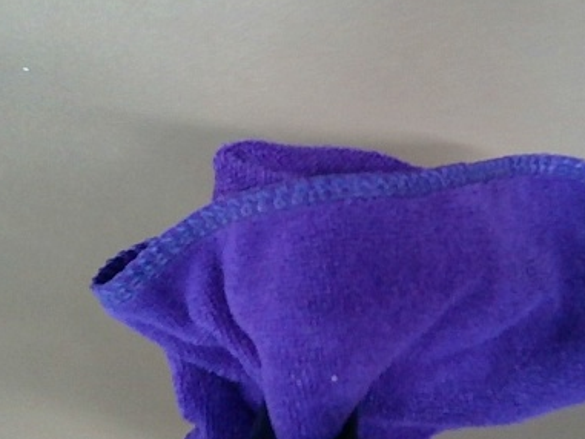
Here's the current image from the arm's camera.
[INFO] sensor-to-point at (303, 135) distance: 22.1 centimeters
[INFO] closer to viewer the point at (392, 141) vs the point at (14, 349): the point at (392, 141)
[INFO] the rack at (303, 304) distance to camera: no rack in view
